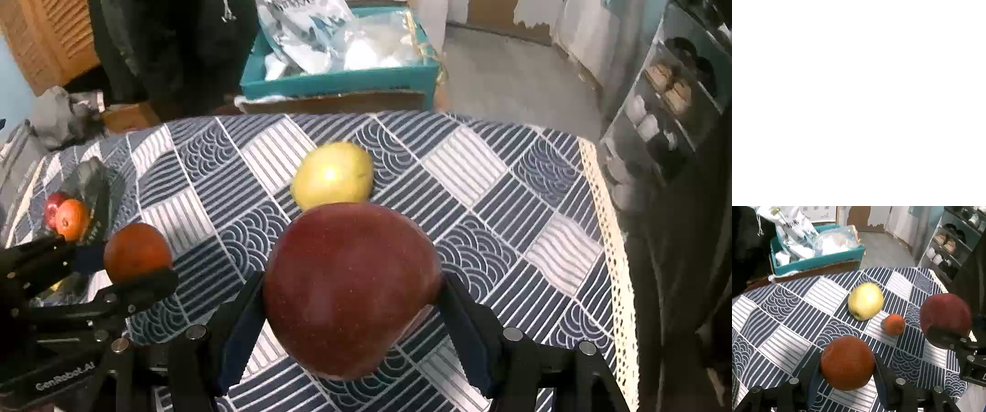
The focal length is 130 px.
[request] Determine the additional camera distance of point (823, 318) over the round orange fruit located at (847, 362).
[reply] 7.0 in
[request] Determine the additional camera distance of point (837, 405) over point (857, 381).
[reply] 3.3 in
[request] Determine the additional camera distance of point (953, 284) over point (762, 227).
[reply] 13.8 in
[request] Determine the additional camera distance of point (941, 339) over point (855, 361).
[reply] 1.0 in
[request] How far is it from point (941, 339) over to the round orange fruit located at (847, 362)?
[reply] 3.8 in
